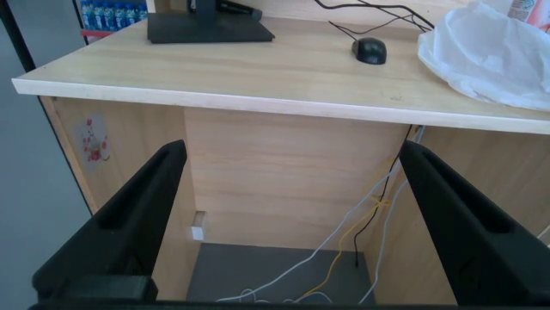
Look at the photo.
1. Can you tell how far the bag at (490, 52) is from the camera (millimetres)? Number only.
347
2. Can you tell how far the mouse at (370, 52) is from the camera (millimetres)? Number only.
457
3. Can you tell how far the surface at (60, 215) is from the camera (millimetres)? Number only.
1337
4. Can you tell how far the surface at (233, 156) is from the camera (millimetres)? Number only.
923
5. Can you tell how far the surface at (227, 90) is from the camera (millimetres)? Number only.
327
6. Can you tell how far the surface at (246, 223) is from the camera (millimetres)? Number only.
1144
